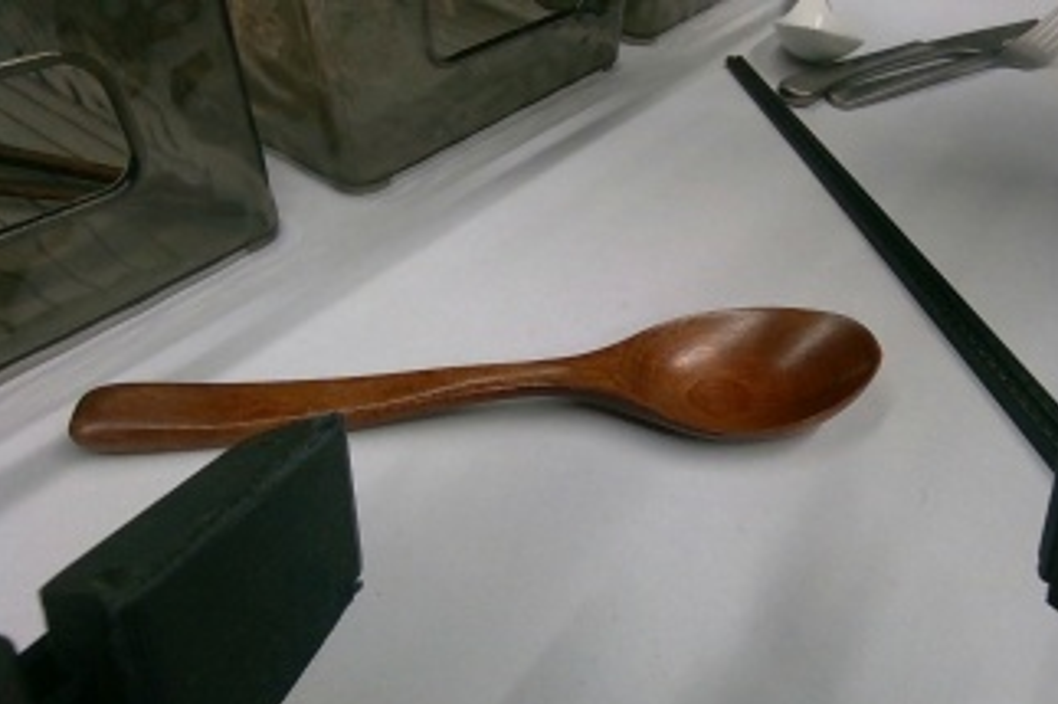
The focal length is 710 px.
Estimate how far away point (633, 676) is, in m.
0.14
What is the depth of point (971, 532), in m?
0.17
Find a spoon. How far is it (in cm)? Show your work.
Position in the image: (483, 388)
Edges: (95, 388), (875, 372)
Size in pixels = √((875 − 95)² + (388 − 372)²) = 780 px
Actual size ≈ 17.9 cm
Distance from the camera = focal length × actual size ÷ size in pixels = 710 × 17.9 ÷ 780 = 16.3 cm
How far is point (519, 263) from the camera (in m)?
0.21
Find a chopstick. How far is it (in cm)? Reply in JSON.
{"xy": [892, 247], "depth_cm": 24.0}
